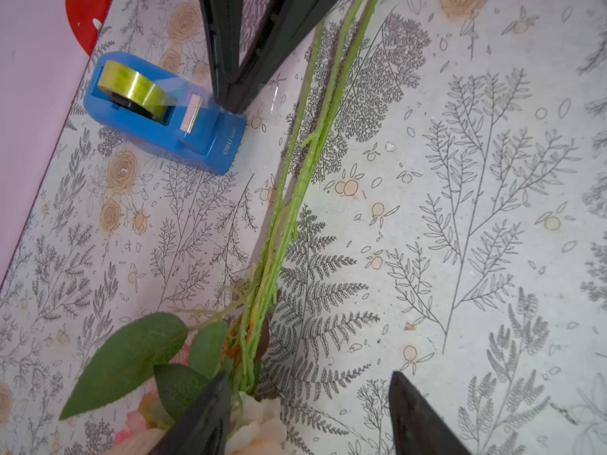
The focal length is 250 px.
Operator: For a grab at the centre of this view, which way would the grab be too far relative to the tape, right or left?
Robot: right
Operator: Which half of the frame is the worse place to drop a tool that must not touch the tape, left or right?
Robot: left
